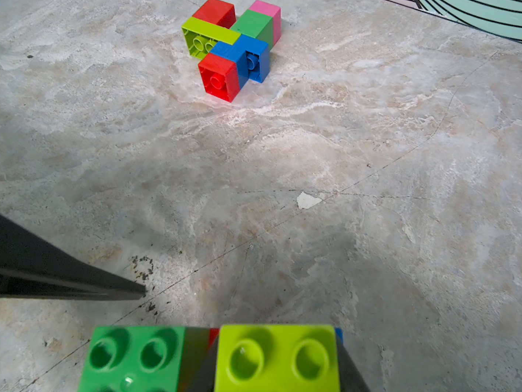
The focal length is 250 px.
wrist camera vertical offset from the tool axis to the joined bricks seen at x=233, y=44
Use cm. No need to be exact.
Up by 11 centimeters.
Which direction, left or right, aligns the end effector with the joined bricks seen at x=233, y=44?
Left.
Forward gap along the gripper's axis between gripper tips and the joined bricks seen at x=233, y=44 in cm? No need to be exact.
23 centimeters.
